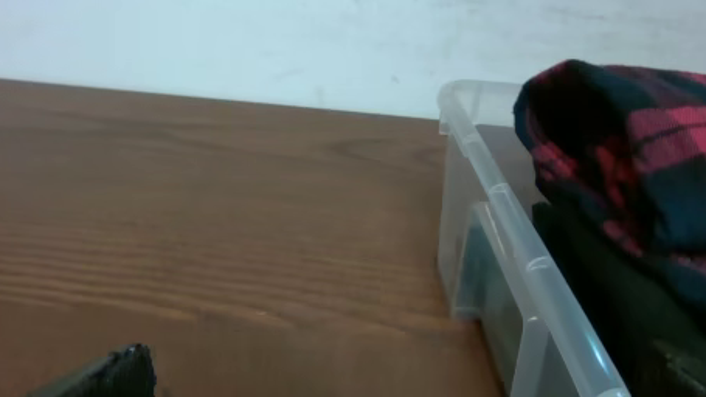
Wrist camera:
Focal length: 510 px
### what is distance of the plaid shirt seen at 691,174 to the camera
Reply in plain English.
Judging by eye, the plaid shirt seen at 691,174 is 0.183 m from the camera.

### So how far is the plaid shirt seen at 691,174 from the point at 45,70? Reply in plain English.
Straight-line distance, the plaid shirt seen at 691,174 to the point at 45,70: 0.676 m.

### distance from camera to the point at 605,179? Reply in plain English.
From where the picture was taken, the point at 605,179 is about 0.220 m away.

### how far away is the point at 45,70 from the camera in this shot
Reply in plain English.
The camera is separated from the point at 45,70 by 0.620 m.

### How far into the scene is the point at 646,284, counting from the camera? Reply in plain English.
In camera coordinates, the point at 646,284 has a depth of 0.193 m.

